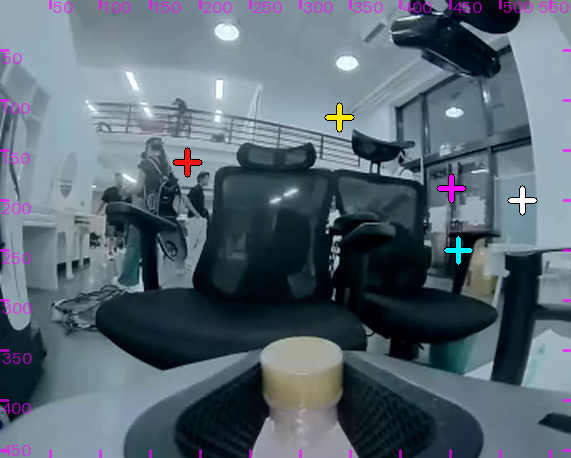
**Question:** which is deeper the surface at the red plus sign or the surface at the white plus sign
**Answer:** The surface at the red plus sign is farther.

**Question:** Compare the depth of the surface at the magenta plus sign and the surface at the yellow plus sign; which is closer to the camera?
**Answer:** The surface at the magenta plus sign.

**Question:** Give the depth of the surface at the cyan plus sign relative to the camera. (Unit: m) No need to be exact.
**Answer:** Somewhere near 4.3 m.

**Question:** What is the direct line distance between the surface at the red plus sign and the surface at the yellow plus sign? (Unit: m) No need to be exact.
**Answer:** 4.4 m

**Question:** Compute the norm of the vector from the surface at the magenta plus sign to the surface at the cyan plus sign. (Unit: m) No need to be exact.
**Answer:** Roughly 1.3 m in a straight line.

